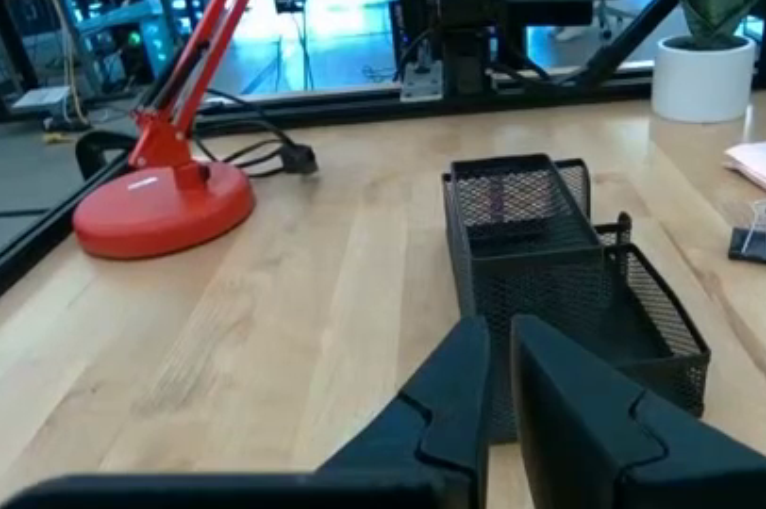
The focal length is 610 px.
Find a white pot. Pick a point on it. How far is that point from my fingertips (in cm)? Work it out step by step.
Where the fingertips would meet: pixel (492, 335), depth: about 11.0 cm
White pot: pixel (700, 78), depth: about 60.6 cm
Forward = object depth - fingertip depth = 60.6 - 11.0 = 49.6 cm
Right of the fingertips: about 25.4 cm
Down from the fingertips: about -16.9 cm
Total distance = sqrt(forward^2 + right^2 + down^2) = sqrt(49.6^2 + 25.4^2 + (-16.9)^2) = 58.2 cm
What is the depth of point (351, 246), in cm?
46.5
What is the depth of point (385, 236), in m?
0.47
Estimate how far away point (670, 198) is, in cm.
48.3
